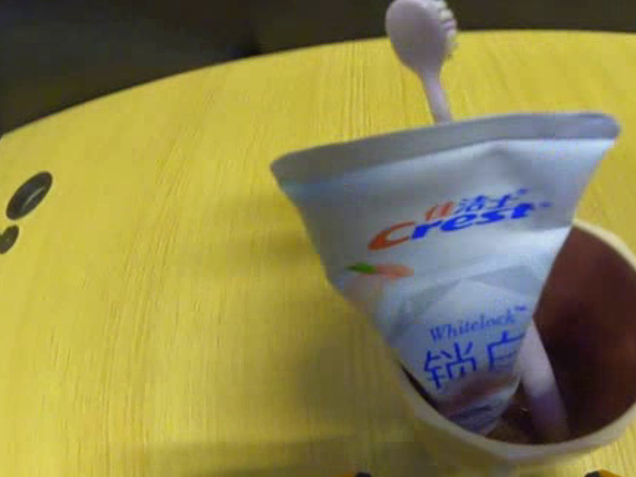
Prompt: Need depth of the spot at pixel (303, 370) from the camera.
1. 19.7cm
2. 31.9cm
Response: 1

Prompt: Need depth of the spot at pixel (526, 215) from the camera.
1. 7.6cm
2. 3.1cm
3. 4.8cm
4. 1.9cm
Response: 1

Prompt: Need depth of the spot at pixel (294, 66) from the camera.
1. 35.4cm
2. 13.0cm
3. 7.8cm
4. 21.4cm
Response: 1

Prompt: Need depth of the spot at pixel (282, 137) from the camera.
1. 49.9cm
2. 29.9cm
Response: 2

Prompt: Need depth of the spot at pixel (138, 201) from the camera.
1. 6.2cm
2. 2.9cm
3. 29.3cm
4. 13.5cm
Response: 3

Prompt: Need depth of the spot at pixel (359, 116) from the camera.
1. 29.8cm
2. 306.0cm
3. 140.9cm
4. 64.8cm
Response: 1

